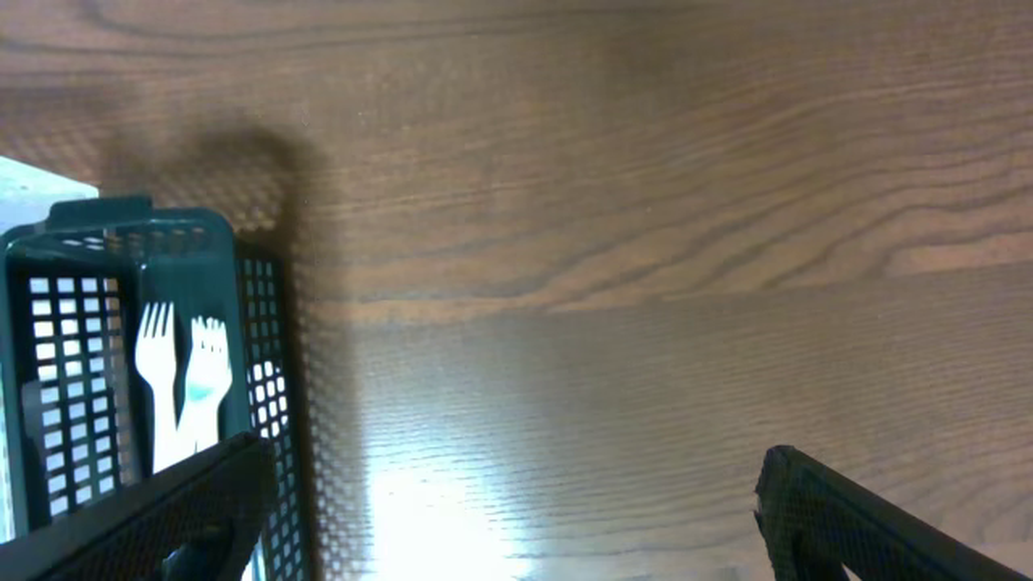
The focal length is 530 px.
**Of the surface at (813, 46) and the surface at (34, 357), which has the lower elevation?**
The surface at (813, 46).

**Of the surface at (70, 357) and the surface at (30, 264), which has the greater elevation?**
The surface at (30, 264).

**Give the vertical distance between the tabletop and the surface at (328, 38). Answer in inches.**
Approx. 0 inches.

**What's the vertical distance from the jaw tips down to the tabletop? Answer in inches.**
Approx. 10 inches.

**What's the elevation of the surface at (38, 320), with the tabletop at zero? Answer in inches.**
Approx. 3 inches.

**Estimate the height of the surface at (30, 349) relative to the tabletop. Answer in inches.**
Approx. 3 inches.

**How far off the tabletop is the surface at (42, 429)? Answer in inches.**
Approx. 3 inches.

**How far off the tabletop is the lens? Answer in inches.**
Approx. 14 inches.

